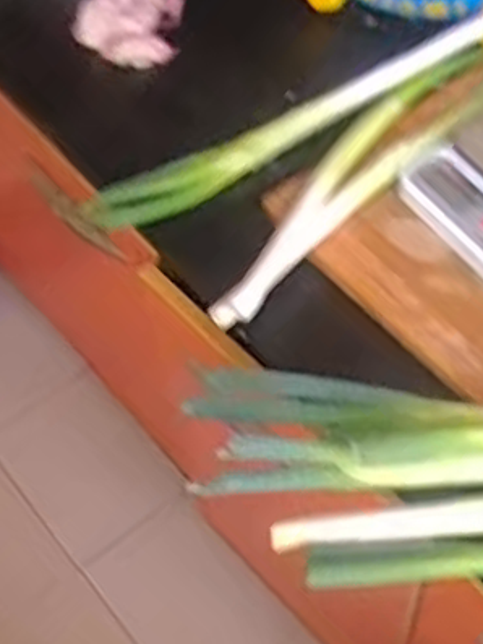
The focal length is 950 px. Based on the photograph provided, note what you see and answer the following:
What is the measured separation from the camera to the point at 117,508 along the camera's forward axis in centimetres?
156.5

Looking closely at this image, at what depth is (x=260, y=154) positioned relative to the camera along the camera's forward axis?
86.5 cm

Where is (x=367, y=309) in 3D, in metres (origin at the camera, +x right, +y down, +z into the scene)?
(0.102, -0.010, 0.764)

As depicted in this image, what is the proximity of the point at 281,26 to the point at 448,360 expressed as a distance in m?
0.534

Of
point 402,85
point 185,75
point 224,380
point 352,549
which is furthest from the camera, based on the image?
point 185,75

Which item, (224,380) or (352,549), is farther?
(224,380)

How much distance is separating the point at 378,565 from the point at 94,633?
100.4 cm

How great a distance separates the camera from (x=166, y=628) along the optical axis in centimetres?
147.2

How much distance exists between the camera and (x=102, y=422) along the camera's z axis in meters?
1.613

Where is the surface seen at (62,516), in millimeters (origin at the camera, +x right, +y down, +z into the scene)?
(-297, 326, 1593)

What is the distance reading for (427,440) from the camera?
0.663 m

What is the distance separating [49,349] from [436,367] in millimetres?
1065

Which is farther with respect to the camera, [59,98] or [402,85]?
[59,98]

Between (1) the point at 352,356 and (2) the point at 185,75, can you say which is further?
(2) the point at 185,75

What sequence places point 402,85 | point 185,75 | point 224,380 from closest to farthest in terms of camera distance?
1. point 224,380
2. point 402,85
3. point 185,75

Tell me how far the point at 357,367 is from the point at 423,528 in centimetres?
19.3

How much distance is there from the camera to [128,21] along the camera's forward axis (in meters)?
0.966

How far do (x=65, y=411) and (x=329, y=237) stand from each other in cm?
94.9

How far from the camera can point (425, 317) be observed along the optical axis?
0.747 m

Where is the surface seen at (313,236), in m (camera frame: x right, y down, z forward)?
(0.060, -0.069, 0.782)

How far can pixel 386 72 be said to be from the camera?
890 millimetres

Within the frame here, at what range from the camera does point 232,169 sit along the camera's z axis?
858 mm

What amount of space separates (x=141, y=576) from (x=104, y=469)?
19.0 cm
